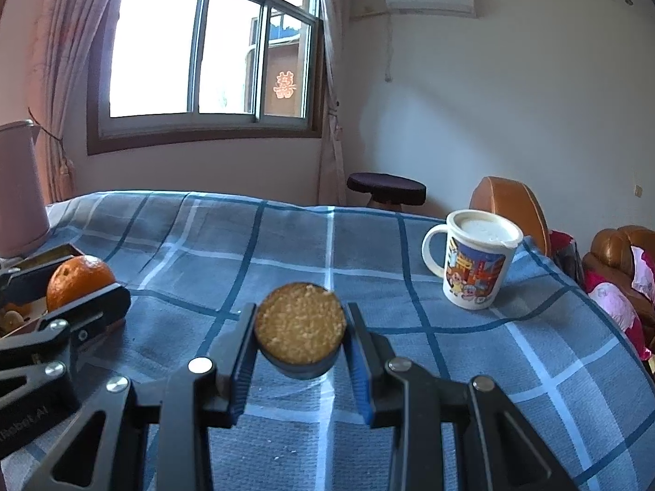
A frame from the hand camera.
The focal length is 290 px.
Someone behind the camera has a finger on the white cartoon mug near x=474, y=260. Should I tell them to slide it left or right to reach the orange near x=79, y=281? -> Left
Working right-to-left across the frame, which of the orange near x=79, y=281 and the white cartoon mug near x=474, y=260 gets handled last, the orange near x=79, y=281 or the white cartoon mug near x=474, y=260? -> The orange
